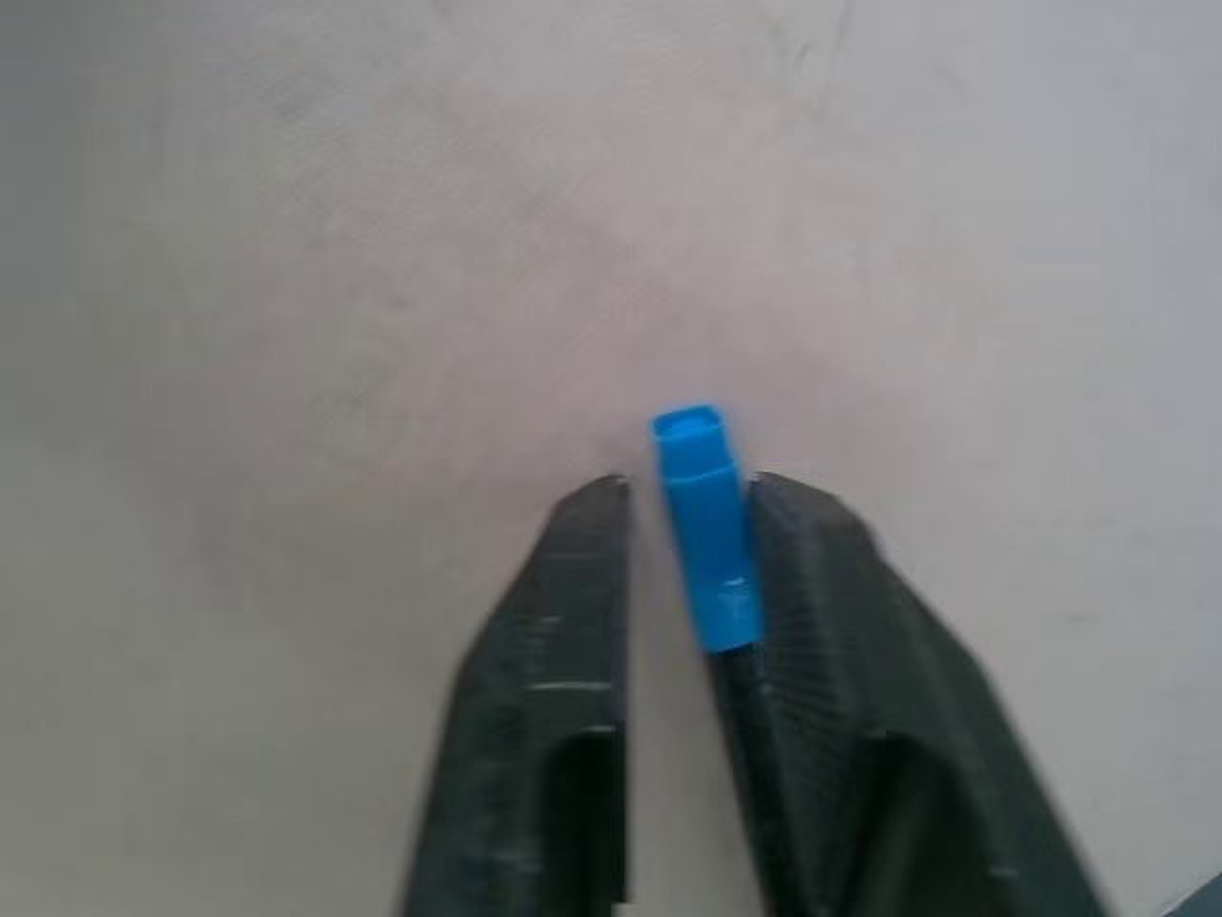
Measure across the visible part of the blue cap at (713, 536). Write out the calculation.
True size ≈ 3.5 cm
Edge pixels: (685, 410), (738, 646)
Size in the image = sqrt((738 - 685)^2 + (646 - 410)^2) = 242 px
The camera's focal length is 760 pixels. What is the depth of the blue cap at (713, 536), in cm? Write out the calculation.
Distance = focal length * true size / size in the image = 760 * 3.5 / 242 = 11.0 cm
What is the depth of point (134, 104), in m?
0.09
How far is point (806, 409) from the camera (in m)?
0.10
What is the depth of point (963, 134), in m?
0.10
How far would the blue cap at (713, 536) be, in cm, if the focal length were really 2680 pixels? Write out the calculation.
Distance = focal length * true size / size in the image = 2680 * 3.5 / 242 = 38.8 cm
